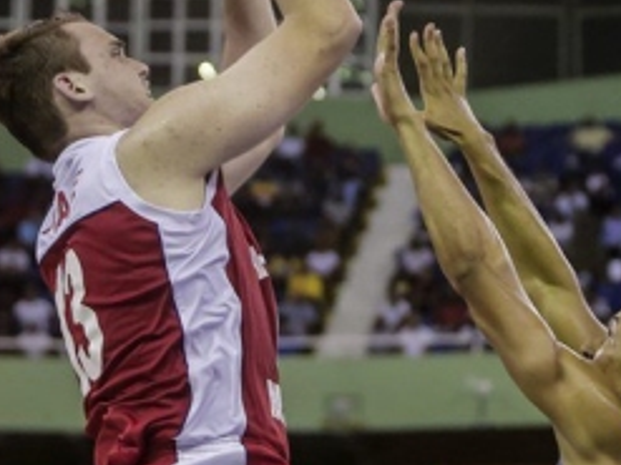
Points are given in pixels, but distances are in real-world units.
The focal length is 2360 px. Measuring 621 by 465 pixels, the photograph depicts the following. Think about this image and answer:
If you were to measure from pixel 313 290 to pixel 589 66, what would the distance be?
8864 millimetres

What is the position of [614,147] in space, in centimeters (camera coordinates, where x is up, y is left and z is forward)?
(128, -453, 3499)

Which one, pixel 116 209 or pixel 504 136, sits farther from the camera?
pixel 504 136

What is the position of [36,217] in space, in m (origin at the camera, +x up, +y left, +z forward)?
(0.21, 3.88, 33.65)

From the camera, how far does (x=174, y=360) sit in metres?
5.37

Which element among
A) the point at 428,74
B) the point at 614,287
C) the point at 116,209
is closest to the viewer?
the point at 116,209

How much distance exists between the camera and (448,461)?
105 feet

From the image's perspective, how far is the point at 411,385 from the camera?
3095cm

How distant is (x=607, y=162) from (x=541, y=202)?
1707 millimetres

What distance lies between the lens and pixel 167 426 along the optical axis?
17.6 feet

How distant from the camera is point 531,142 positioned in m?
35.8

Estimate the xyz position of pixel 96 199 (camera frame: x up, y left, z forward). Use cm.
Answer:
(7, 49, 544)

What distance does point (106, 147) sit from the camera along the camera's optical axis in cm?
547

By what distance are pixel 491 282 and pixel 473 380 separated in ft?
81.3

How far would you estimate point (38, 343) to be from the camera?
31283 millimetres

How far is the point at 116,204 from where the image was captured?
5.42 meters

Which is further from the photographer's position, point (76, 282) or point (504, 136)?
point (504, 136)

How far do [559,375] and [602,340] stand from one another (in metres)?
1.07

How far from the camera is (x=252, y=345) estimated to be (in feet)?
17.9

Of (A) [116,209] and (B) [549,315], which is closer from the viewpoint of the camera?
(A) [116,209]

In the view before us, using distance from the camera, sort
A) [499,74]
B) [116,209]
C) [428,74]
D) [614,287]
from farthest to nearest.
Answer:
[499,74], [614,287], [428,74], [116,209]

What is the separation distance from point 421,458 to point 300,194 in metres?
4.74

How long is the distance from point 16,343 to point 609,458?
25856 millimetres
